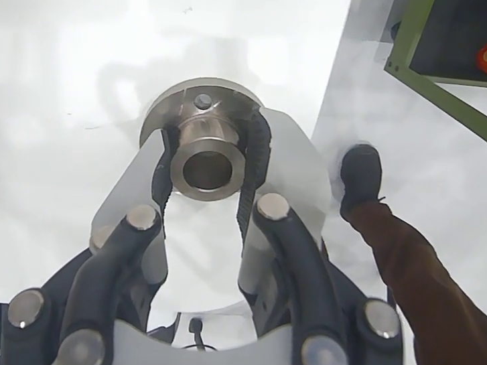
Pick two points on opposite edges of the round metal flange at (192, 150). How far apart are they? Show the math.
True size ≈ 4.5 cm
Endpoints: (182, 193), (210, 77)
Apparent size = √((210 − 182)² + (193 − 77)²) = 119 px
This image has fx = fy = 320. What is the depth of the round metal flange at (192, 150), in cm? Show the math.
Depth = focal length × true size / apparent size = 320 × 4.5 / 119 = 12.1 cm
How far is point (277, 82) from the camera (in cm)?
12.4
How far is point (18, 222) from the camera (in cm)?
16.4
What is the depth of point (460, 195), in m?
0.969
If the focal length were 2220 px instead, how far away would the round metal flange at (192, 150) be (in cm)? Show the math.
Depth = focal length × true size / apparent size = 2220 × 4.5 / 119 = 83.9 cm
